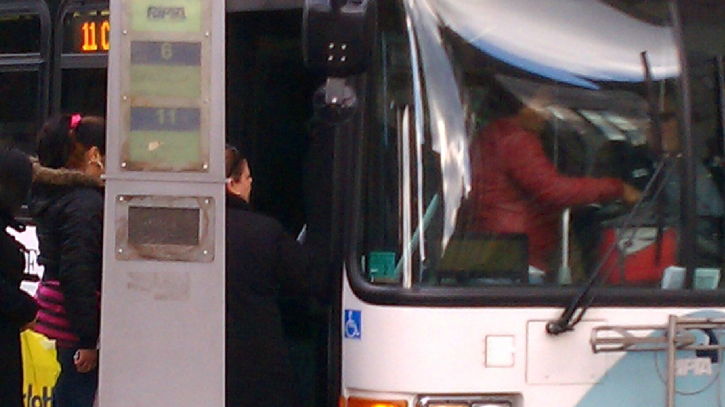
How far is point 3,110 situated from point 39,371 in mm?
1323

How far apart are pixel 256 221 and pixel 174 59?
1.37 meters

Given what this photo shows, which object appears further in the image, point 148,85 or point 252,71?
point 252,71

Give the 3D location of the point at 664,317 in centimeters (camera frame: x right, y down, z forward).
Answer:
(111, 42, 806)

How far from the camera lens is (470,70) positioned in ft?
26.1

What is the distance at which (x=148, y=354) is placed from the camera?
285 inches

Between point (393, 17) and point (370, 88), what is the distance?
269 millimetres

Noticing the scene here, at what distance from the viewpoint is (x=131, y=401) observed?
7235 millimetres

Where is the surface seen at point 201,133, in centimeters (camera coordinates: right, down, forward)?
(-54, -23, 725)

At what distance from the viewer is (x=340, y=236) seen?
804cm

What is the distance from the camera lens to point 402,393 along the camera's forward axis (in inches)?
308

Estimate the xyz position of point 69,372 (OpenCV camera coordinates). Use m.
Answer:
(-1.19, 0.69, 8.79)

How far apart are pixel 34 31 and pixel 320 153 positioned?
2.76m

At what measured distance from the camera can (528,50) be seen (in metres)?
8.03

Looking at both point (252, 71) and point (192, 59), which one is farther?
point (252, 71)

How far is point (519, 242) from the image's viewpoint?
7958mm

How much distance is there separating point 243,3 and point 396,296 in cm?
164

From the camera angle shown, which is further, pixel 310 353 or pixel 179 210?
pixel 310 353

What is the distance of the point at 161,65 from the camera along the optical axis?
7.23 m

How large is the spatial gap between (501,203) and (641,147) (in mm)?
575

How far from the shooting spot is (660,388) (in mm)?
8040
